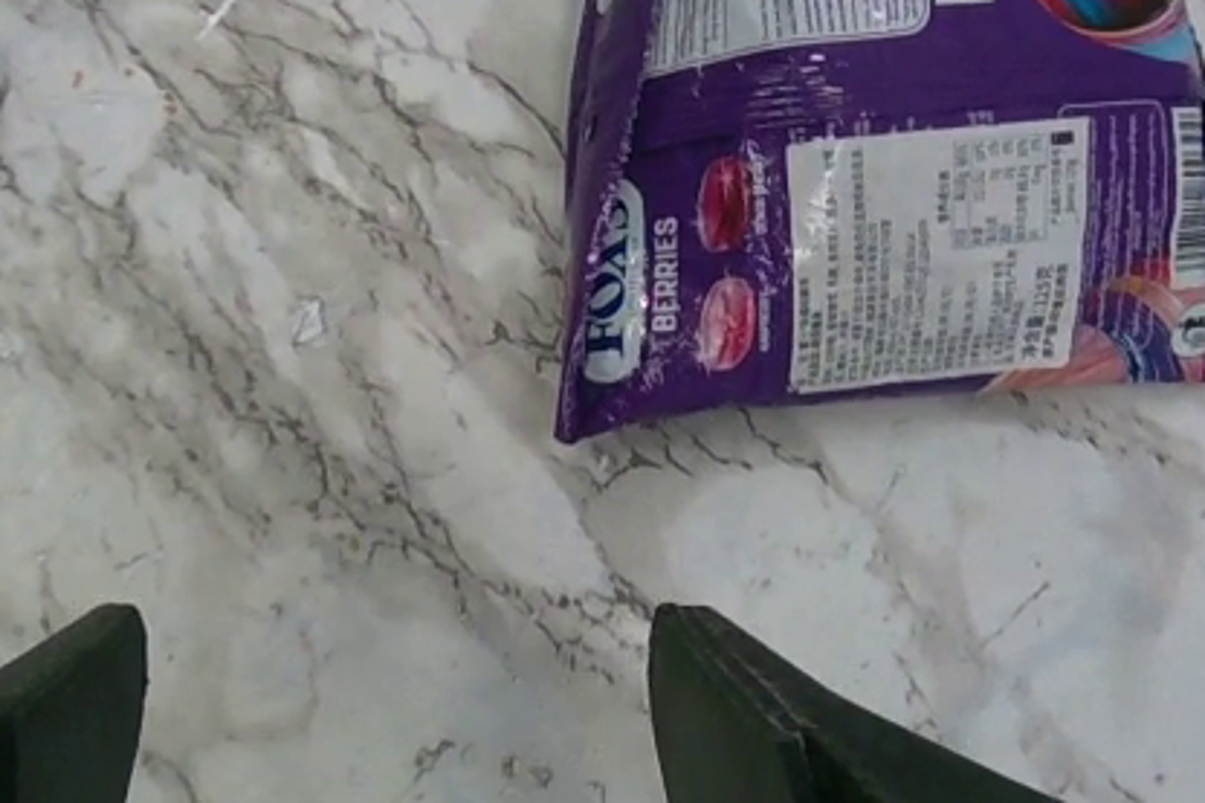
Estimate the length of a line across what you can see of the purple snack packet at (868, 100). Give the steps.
True size ≈ 12.6 cm
Edge pixels: (572, 125), (1204, 73)
Size in the image = √((1204 − 572)² + (125 − 73)²) = 634 px
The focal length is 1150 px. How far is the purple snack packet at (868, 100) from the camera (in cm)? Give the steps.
Distance from the camera = focal length × true size / size in the image = 1150 × 12.6 / 634 = 22.9 cm
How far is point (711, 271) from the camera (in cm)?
22.5
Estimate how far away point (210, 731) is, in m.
0.249
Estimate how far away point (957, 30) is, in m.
0.214
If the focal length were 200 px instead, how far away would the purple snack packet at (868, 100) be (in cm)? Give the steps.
Distance from the camera = focal length × true size / size in the image = 200 × 12.6 / 634 = 4.0 cm
